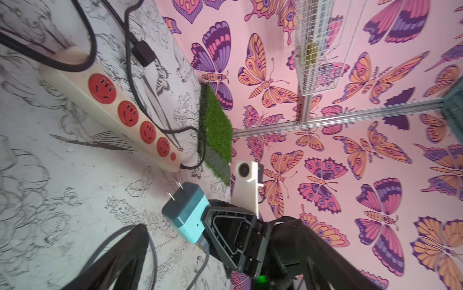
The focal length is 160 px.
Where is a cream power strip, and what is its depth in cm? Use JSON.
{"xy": [85, 87], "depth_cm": 19.6}
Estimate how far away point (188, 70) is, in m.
0.530
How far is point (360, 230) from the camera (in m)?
0.614
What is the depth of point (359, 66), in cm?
57.1
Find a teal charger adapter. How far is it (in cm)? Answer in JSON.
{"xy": [184, 208], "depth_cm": 15.6}
